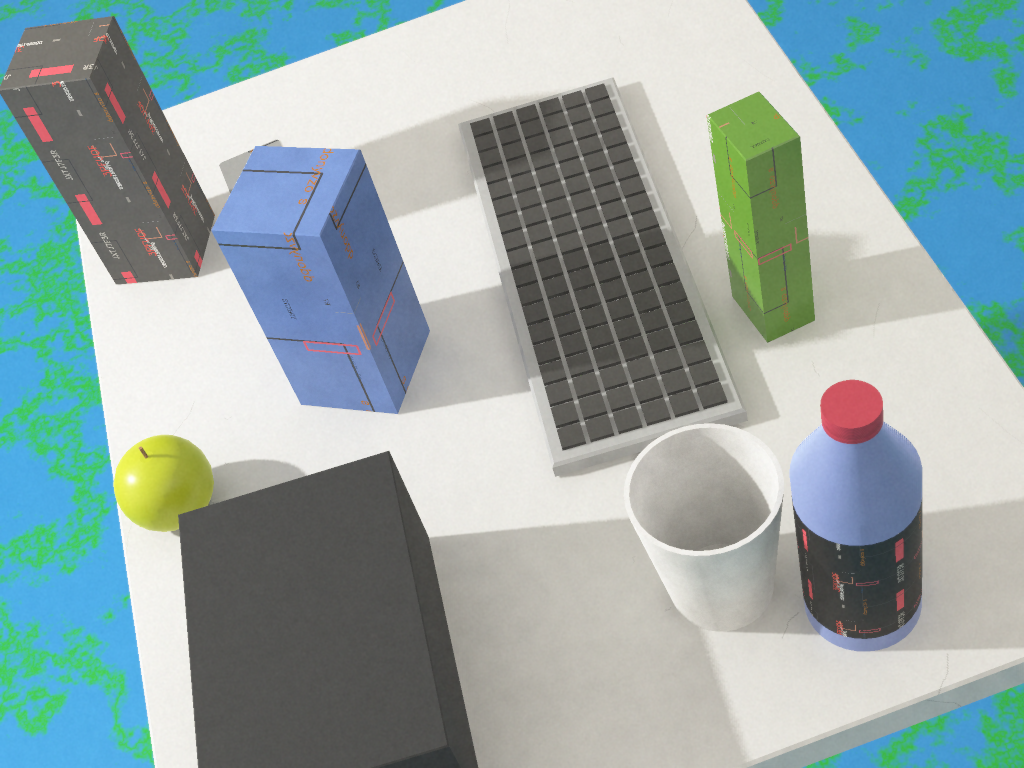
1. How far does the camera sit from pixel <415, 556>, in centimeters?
86.4 cm
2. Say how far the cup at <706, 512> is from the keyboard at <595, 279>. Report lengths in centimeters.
23.1 cm
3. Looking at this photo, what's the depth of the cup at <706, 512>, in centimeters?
89.3 cm
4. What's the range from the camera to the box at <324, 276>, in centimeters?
93.2 cm
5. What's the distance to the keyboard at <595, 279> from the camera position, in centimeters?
105.8 cm
